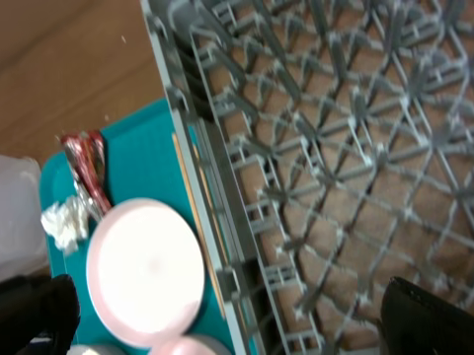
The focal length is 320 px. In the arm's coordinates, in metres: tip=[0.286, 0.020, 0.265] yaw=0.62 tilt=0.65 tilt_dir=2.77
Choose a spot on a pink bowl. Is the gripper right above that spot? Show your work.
Pink bowl: pixel (144, 259)
Where the gripper would land: (326, 234)
Gap right in the picture ≈ -0.237 m
Gap up in the picture ≈ -0.042 m
Picture right, in the arm's axes = (cos(yaw), sin(yaw)) = (cos(0.62), sin(0.62)) = (0.814, 0.581)
Picture up, in the arm's axes = (-sin(yaw), cos(yaw)) = (-0.581, 0.814)
Move = gap right × picture right + gap up × picture up = -0.237 × (0.814, 0.581) + (-0.042) × (-0.581, 0.814) = (-0.169, -0.172) m
Goal = tip + move = (0.286, 0.020) + (-0.169, -0.172) = (0.117, -0.152) m
Length of the move = √((-0.169)² + (-0.172)²) = 0.241 m
Lined up (within 0.02 m)? 0.241 ≥ 0.02, so no
